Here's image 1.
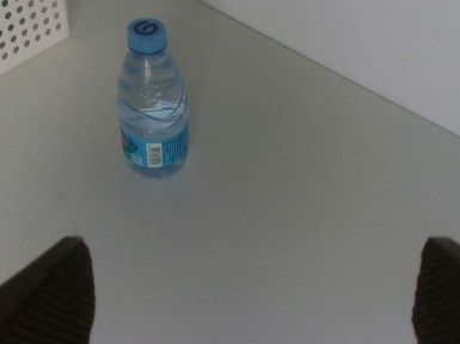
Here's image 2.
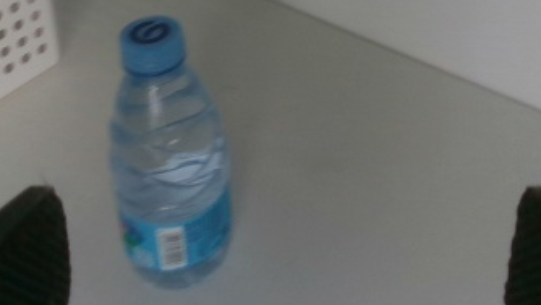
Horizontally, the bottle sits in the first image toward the left.
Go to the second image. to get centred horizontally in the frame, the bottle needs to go right.
